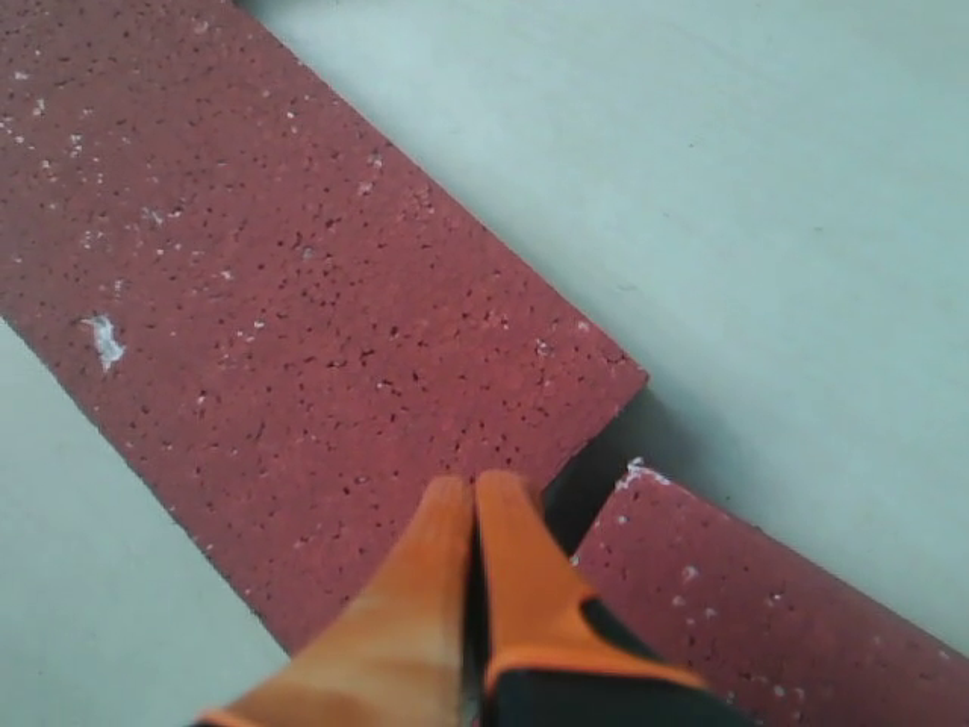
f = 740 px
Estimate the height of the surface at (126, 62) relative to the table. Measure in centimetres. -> Its height is 5 centimeters.
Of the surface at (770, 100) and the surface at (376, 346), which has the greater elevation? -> It's the surface at (376, 346).
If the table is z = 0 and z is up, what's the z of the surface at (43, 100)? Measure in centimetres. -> It's 5 centimeters up.
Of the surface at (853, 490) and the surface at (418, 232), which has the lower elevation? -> The surface at (853, 490) is lower.
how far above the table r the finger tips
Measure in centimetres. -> The tips are 12 centimeters up.
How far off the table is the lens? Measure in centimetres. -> The camera is at 24 centimeters.
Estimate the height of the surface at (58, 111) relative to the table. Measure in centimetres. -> It's 5 centimeters up.
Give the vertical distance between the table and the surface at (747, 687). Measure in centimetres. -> Its height is 5 centimeters.
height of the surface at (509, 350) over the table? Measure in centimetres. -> It's 5 centimeters up.
